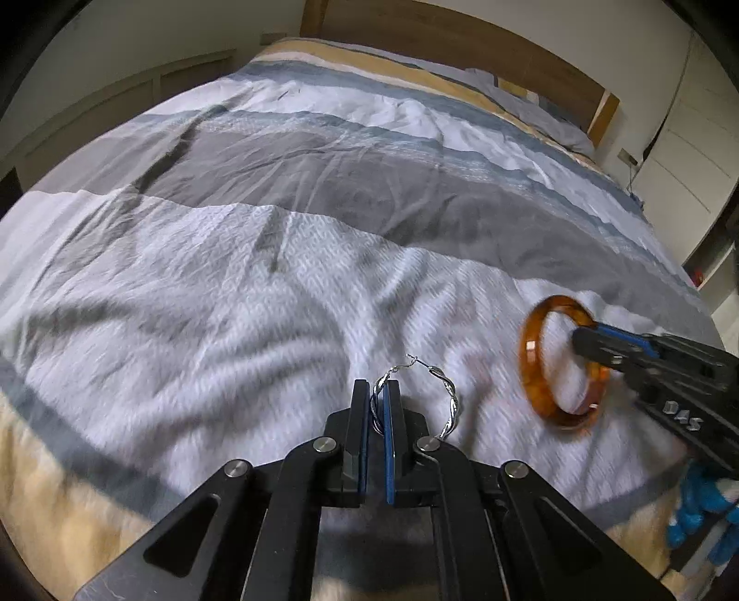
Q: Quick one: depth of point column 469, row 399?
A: approx. 5.2 in
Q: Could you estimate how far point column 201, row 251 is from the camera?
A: approx. 5.9 in
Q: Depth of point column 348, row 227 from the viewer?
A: approx. 7.4 in
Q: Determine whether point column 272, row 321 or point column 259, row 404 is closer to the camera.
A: point column 259, row 404
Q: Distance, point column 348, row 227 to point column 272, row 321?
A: approx. 3.5 in
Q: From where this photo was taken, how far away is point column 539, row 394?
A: approx. 4.7 in
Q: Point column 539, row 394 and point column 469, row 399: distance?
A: approx. 1.4 in
